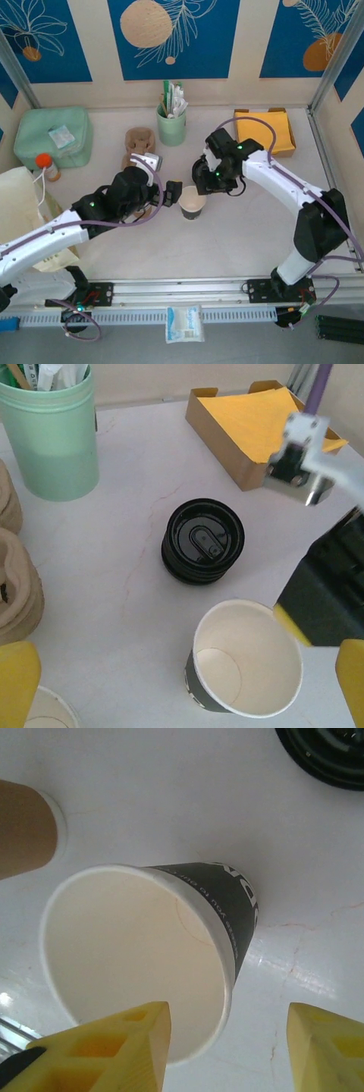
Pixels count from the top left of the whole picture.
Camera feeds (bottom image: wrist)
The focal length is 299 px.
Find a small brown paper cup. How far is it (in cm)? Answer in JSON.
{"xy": [13, 826], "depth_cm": 19.4}
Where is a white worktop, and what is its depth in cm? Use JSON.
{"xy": [362, 918], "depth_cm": 18.8}
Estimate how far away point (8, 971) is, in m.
0.317
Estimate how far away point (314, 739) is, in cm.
13.2
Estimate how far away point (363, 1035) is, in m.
0.071
